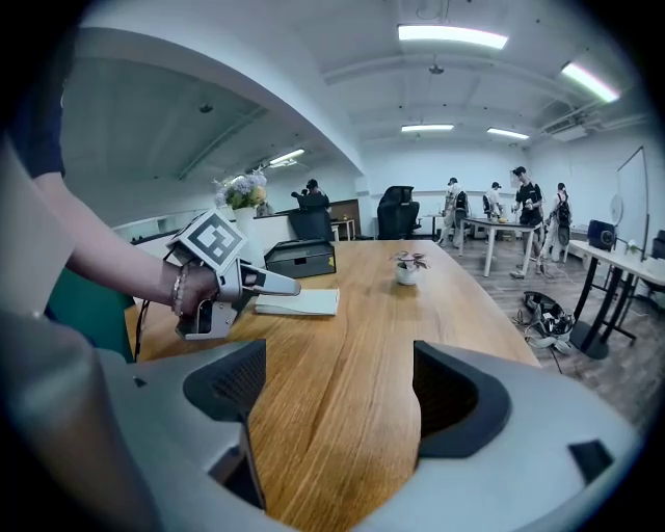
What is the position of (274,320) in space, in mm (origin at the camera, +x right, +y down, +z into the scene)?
(-104, 102, 272)

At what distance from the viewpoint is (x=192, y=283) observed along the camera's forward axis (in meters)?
0.143

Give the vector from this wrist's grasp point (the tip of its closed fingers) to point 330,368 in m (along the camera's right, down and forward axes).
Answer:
(0.007, 0.071, 0.063)

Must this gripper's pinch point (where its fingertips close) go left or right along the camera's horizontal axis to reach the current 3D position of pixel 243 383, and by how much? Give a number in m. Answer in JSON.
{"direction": "left", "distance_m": 0.034}

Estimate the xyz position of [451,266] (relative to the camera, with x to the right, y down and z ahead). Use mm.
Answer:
(382, 3, 427)

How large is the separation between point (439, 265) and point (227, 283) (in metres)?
0.551

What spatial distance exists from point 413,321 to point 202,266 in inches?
12.07

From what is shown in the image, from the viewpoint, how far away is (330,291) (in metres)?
0.298

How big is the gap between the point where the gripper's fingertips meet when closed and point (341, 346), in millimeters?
115

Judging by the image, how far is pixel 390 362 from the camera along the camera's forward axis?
6.58 inches

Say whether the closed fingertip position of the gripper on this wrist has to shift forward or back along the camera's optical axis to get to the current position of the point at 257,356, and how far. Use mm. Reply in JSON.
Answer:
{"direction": "back", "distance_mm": 35}

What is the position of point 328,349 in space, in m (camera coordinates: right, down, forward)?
(-0.003, 0.115, 0.200)

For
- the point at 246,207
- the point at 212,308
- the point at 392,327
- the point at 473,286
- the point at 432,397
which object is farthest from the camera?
the point at 246,207

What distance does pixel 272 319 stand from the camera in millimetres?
275

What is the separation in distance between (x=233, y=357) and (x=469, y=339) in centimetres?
27.1

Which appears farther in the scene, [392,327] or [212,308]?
[392,327]

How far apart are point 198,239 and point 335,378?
0.724ft

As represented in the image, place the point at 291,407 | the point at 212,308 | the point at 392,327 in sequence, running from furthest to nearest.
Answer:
the point at 392,327 > the point at 212,308 > the point at 291,407

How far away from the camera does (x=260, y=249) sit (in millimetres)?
607

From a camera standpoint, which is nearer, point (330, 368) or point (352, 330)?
point (330, 368)

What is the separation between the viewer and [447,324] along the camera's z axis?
0.206 meters

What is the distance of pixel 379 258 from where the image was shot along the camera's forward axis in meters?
0.583

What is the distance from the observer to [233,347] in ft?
0.210

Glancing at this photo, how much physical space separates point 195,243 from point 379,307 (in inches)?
11.77

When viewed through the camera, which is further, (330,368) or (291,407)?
(330,368)

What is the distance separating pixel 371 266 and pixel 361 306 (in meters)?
0.232

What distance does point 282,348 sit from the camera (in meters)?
0.206
